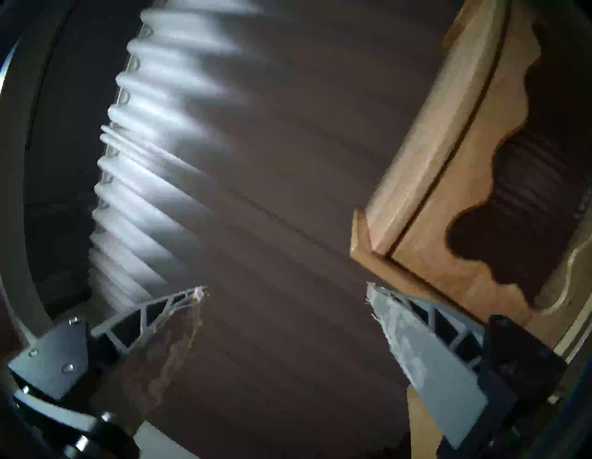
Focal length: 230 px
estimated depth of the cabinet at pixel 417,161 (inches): 8.9
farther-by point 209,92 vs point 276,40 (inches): 6.1
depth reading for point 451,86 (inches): 8.2
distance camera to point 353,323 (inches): 43.7
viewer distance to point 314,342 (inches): 47.1
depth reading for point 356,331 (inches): 43.7
